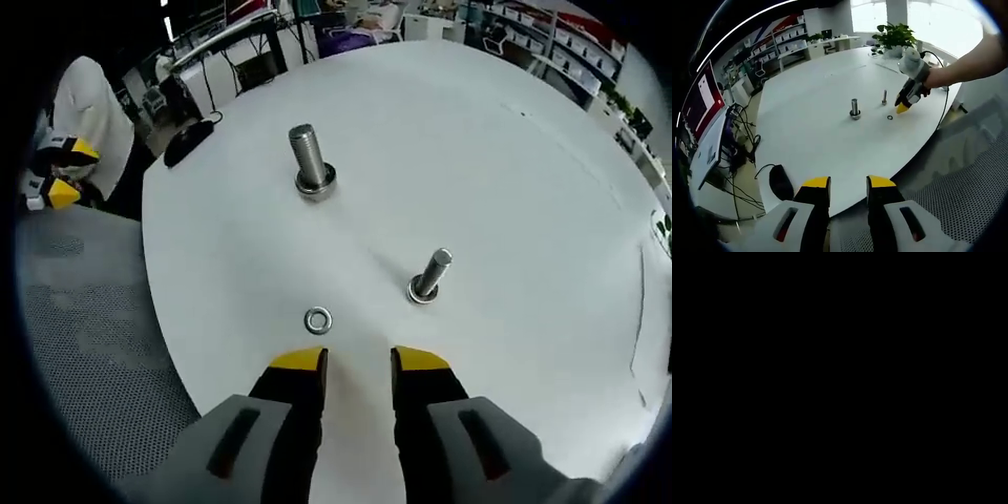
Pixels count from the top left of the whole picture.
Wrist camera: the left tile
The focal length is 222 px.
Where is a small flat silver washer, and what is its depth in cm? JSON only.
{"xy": [317, 319], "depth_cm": 14.5}
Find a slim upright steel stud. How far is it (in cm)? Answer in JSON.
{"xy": [430, 275], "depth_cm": 10.5}
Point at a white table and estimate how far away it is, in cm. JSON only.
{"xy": [504, 189], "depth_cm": 17.6}
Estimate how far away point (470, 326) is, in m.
0.130
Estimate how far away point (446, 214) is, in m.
0.170
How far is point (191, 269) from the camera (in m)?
0.174
